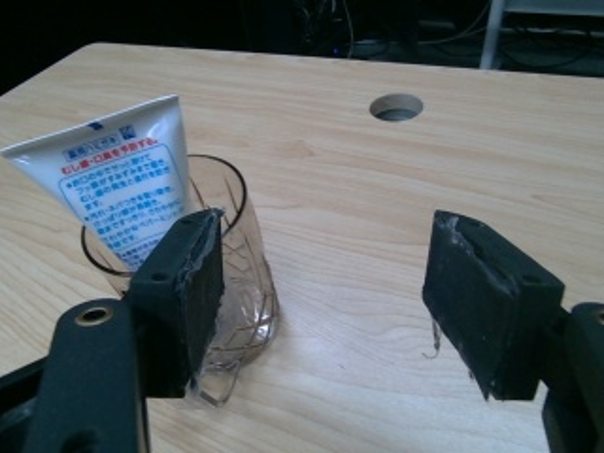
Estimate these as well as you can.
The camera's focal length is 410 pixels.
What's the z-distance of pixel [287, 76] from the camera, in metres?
Roughly 0.469 metres from the viewpoint.
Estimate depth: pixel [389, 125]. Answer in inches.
14.7 inches.
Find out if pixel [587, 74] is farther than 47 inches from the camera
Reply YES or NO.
YES
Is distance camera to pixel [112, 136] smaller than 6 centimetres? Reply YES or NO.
NO
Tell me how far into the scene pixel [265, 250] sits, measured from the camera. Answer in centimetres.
About 29.3 centimetres.
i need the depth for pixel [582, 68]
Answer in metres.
It's about 1.515 metres away.
